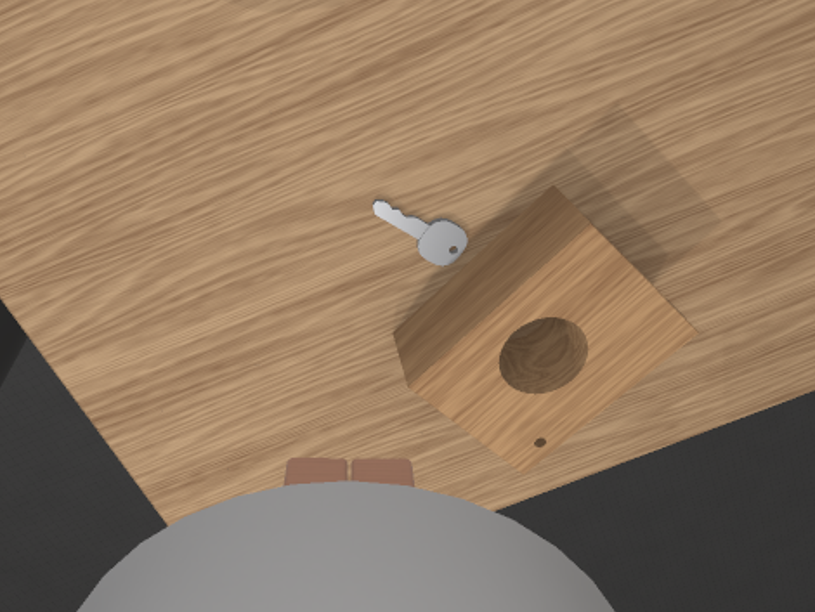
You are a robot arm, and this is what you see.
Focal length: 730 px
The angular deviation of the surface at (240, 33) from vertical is 90 degrees.
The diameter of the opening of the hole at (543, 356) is 3.8 cm.
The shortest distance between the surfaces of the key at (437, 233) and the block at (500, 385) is 0.7 cm.
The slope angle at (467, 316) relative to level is 90 degrees.
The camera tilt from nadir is 32 degrees.
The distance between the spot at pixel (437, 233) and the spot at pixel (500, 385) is 7.0 cm.
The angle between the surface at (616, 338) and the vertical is 90 degrees.
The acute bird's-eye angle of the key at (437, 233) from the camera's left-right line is 36 degrees.
